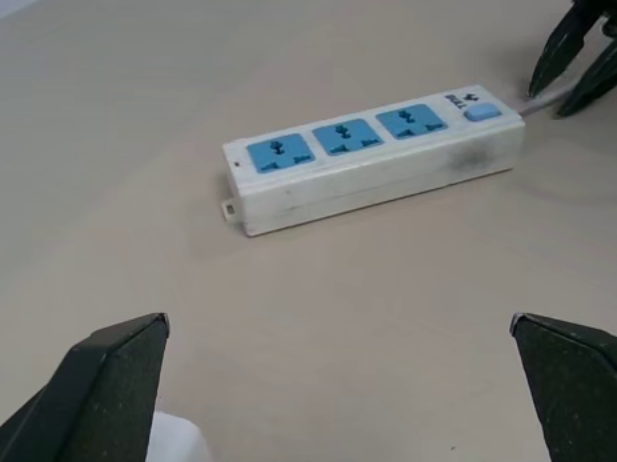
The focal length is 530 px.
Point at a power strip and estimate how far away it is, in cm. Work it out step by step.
Pixel: (304, 173)
Edges: (232, 191), (521, 118)
Span in pixels = √((521 − 232)² + (191 − 118)²) = 298 px
Actual span ≈ 17.4 cm
Distance from the camera = focal length × actual span ÷ span in pixels = 530 × 17.4 ÷ 298 = 30.9 cm
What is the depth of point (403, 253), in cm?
28.9
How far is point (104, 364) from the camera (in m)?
0.07
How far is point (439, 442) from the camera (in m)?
0.21
